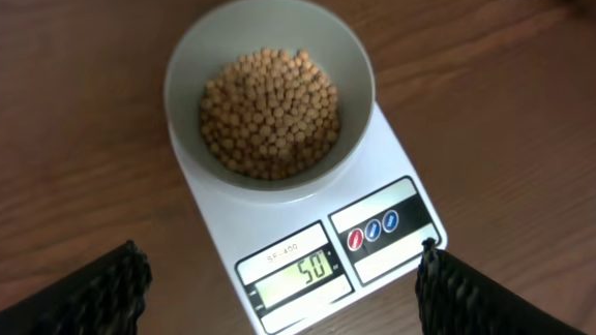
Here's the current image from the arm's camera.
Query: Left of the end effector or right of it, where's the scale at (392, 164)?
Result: Pretty sure it's right.
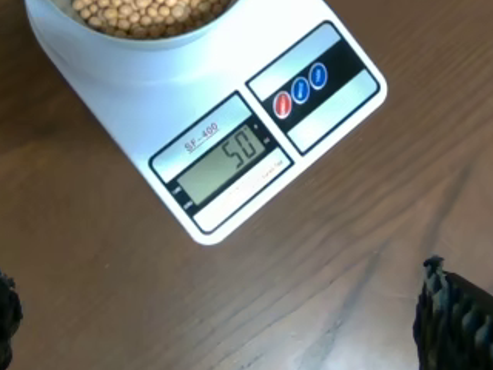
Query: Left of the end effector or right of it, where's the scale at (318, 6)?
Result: Pretty sure it's right.
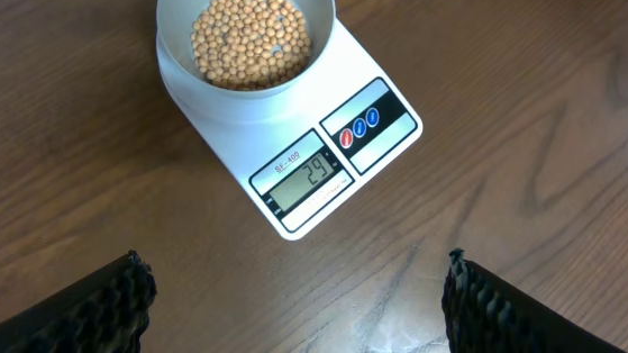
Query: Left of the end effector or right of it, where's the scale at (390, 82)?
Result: Pretty sure it's right.
